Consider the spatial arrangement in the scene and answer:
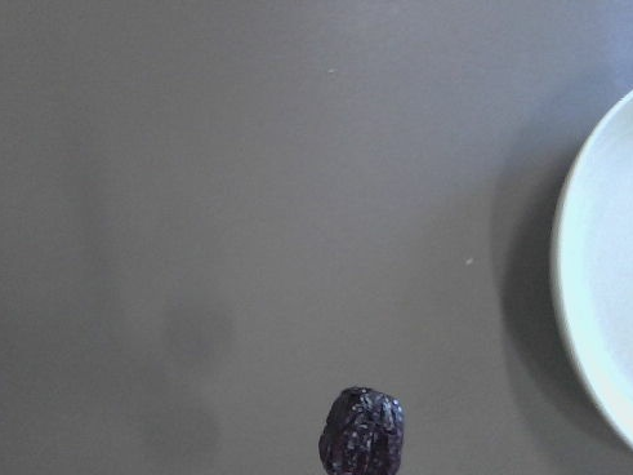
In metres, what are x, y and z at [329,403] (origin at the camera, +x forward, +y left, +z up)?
(0.255, -0.006, -0.071)

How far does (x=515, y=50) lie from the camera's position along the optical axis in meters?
0.304

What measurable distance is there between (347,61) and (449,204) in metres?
0.083

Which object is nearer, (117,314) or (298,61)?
(117,314)

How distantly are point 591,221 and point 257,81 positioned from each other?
0.575ft

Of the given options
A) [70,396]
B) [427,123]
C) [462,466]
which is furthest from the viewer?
[427,123]

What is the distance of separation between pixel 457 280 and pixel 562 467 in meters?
0.100

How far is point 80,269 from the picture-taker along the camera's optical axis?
0.241 metres

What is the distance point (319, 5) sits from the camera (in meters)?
0.282

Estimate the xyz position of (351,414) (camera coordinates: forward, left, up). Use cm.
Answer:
(15.8, -0.9, -4.7)

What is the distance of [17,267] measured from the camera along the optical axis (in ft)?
0.775

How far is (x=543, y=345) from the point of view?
11.15 inches

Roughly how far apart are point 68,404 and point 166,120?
12.1 cm

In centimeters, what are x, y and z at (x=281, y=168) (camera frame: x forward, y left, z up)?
(26.6, 1.5, 3.1)

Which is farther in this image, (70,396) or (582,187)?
(582,187)

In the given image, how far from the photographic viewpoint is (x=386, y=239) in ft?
0.895

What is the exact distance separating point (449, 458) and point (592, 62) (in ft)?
0.705

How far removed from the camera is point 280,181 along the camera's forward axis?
265 millimetres

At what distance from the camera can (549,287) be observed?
0.947ft

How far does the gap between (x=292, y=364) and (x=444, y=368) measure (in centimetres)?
7.0

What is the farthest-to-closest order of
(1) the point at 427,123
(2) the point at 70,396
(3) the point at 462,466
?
(1) the point at 427,123 > (3) the point at 462,466 > (2) the point at 70,396

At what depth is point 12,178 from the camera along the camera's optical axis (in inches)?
9.48

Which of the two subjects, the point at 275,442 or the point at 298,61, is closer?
the point at 275,442
